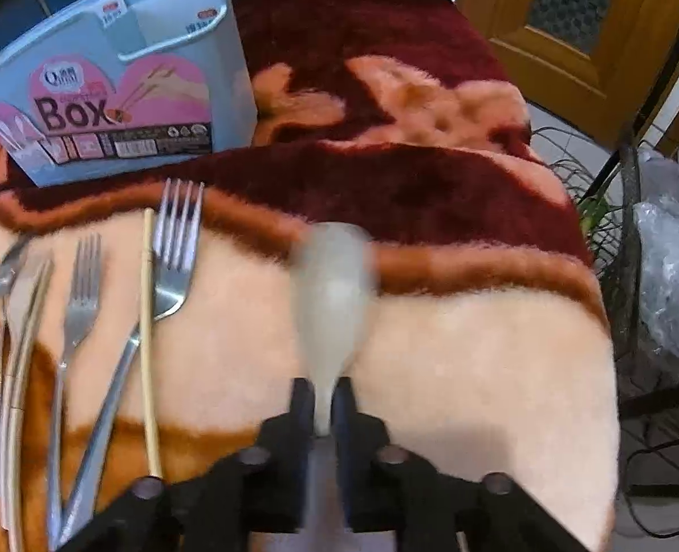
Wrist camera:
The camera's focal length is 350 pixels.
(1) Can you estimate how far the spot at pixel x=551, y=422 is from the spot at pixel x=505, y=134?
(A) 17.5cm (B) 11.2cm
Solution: A
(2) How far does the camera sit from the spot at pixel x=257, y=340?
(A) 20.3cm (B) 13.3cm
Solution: B
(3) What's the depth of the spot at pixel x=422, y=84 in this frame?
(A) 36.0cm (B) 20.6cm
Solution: B
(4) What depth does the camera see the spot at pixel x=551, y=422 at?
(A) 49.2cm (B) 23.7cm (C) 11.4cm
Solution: C
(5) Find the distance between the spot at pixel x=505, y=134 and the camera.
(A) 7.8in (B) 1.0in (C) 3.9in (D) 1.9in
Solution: A
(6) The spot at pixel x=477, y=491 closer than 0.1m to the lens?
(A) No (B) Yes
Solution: B
